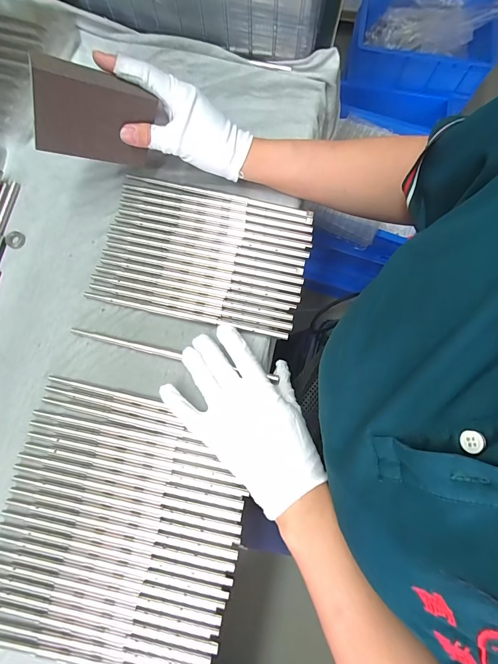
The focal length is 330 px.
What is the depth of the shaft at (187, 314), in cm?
34.0
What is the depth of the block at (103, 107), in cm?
30.2
